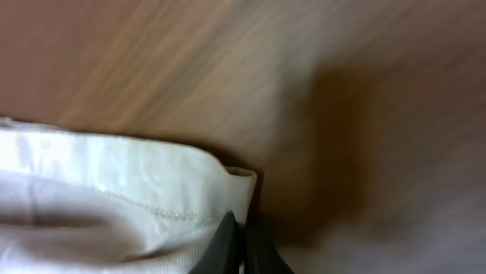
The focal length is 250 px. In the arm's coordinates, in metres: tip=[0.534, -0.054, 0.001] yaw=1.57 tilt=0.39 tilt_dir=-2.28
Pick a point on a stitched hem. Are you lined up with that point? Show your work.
Stitched hem: pixel (114, 190)
Spot straight below the gripper: (246, 215)
Offset right in the image ≈ -0.071 m
Offset up in the image ≈ 0.002 m
Image right, in the arm's axes = (cos(yaw), sin(yaw)) = (cos(1.57), sin(1.57)) = (0.001, 1.000)
Image up, in the arm's axes = (-sin(yaw), cos(yaw)) = (-1.000, 0.001)
Move = offset right × image right + offset up × image up = -0.071 × (0.001, 1.000) + 0.002 × (-1.000, 0.001) = (-0.002, -0.071) m
New position = tip + move = (0.534, -0.054) + (-0.002, -0.071) = (0.532, -0.125) m
Distance to move = √((-0.002)² + (-0.071)²) = 0.071 m
Lined up (within 0.02 m)? 0.071 ≥ 0.02, so no
